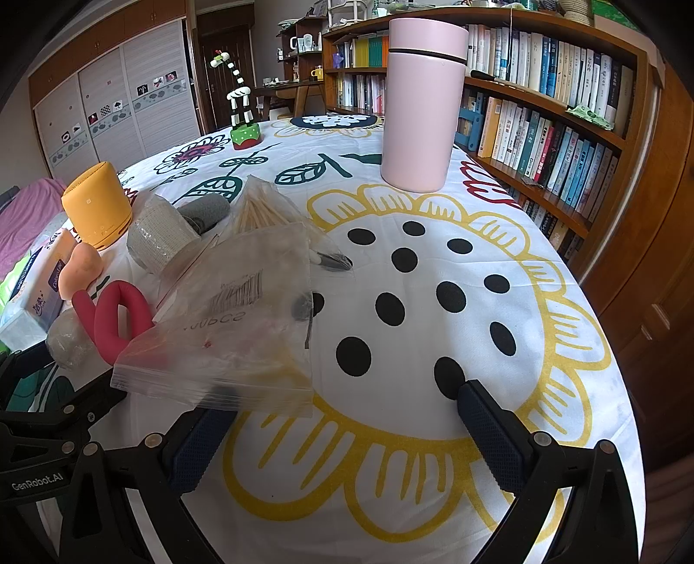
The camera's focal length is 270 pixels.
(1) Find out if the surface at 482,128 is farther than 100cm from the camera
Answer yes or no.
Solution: No.
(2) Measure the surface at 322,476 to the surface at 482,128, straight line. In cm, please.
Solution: 91.4cm.
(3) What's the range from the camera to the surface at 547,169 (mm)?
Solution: 514mm.
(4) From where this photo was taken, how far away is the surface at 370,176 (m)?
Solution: 0.236m.
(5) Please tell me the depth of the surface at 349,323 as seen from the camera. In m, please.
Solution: 0.133m.
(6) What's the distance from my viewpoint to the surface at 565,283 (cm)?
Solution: 15.0cm.
